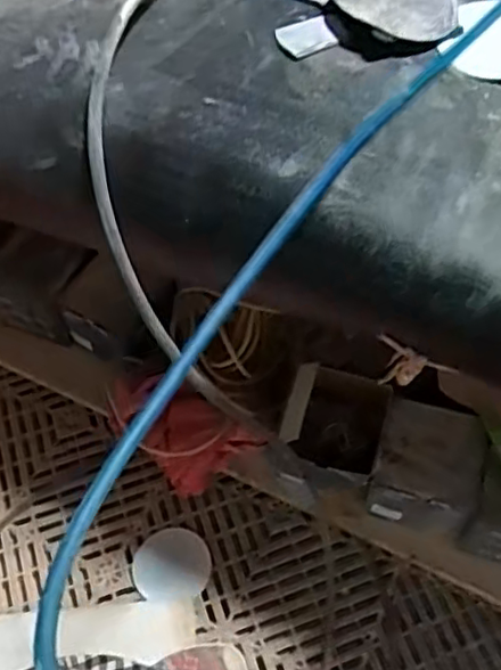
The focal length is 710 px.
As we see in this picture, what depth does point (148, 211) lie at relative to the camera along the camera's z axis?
60.8 cm

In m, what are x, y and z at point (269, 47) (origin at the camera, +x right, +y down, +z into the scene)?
(0.017, -0.257, 0.645)

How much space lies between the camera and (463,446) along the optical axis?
35.63 inches

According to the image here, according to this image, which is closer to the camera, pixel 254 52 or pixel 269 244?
pixel 269 244

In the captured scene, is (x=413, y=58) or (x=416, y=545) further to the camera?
(x=416, y=545)

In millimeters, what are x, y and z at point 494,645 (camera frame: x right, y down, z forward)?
(346, 439, 982)

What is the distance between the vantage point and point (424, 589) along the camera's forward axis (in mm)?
1045

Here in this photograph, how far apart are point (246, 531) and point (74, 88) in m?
0.714

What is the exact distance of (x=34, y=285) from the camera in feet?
3.651

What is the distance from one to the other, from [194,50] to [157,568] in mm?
753

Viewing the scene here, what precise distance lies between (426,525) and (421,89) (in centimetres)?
58.3

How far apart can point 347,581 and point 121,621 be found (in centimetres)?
34.0

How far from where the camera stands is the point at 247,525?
3.625 feet

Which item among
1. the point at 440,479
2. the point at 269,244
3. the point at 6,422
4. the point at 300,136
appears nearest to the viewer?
the point at 269,244

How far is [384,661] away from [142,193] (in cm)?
75.6

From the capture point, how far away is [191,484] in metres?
1.041

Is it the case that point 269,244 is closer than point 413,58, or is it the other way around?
point 269,244

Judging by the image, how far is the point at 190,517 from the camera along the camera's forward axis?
1116mm

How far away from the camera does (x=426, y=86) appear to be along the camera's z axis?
1.961 feet

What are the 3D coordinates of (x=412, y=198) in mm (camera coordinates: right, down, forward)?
(124, -103, 541)

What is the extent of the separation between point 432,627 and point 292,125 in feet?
2.508

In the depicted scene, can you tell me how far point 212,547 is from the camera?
109.3 cm

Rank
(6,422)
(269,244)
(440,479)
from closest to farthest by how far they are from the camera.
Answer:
(269,244)
(440,479)
(6,422)
